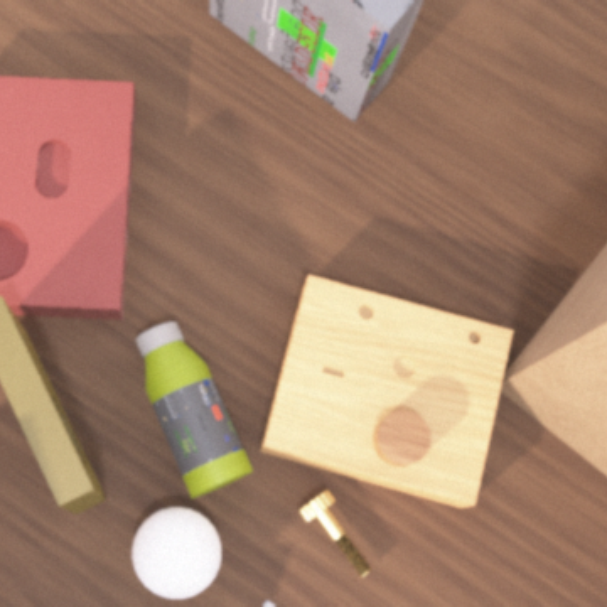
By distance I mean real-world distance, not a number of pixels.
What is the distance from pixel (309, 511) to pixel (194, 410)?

roughly 10 centimetres

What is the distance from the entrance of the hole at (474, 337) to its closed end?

roughly 1 centimetre

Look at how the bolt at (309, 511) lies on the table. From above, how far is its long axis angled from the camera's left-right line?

roughly 53 degrees

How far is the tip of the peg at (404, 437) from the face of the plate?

roughly 2 centimetres

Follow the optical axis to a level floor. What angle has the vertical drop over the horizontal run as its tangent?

roughly 75 degrees

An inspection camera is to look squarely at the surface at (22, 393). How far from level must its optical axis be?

roughly 90 degrees

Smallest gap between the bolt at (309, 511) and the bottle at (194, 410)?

roughly 4 centimetres

